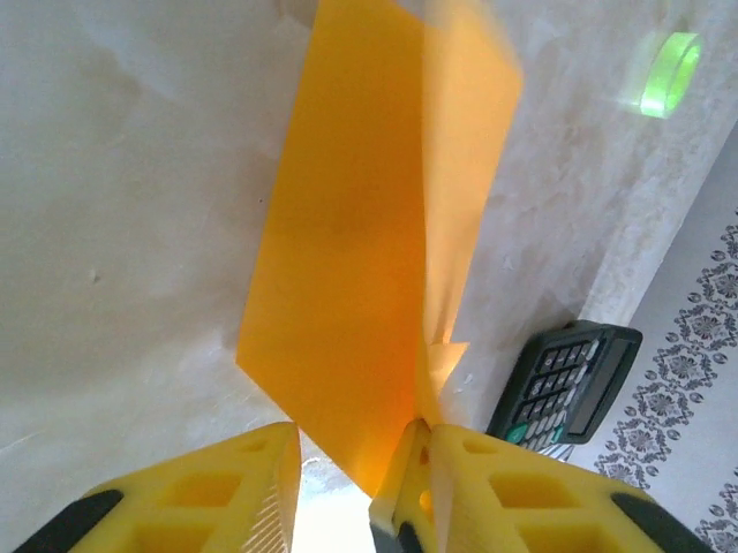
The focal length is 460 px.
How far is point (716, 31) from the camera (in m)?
0.312
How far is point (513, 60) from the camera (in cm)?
15.9
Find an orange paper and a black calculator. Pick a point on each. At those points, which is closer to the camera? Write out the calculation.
Orange paper: at (367, 242), depth ~ 13.9 cm
Black calculator: at (570, 371), depth ~ 33.6 cm
Comparison: 13.9 < 33.6
Answer: orange paper
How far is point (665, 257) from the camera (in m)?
0.604
